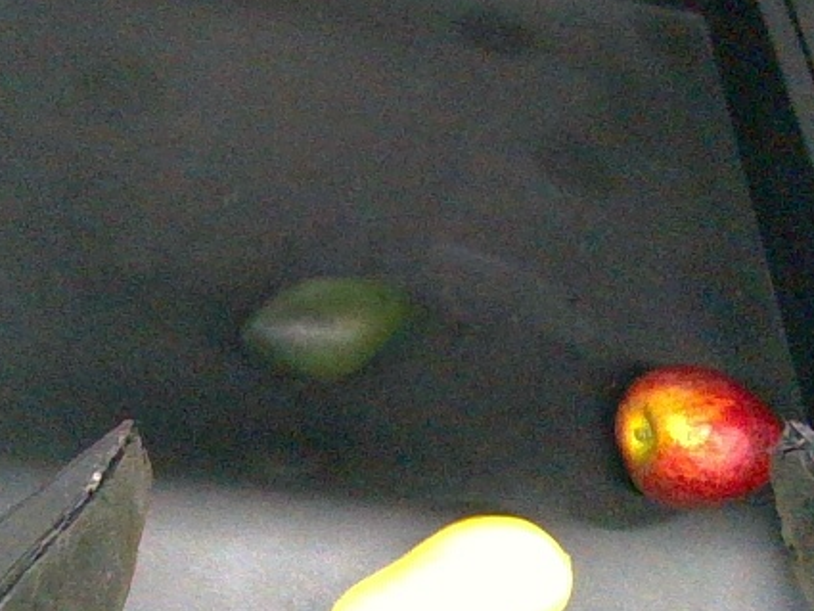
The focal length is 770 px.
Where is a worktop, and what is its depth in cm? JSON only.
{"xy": [56, 90], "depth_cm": 52.0}
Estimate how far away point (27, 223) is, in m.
0.46
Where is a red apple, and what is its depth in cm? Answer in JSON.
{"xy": [696, 437], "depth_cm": 38.2}
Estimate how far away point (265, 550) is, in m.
0.38
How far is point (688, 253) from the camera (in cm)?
52.7
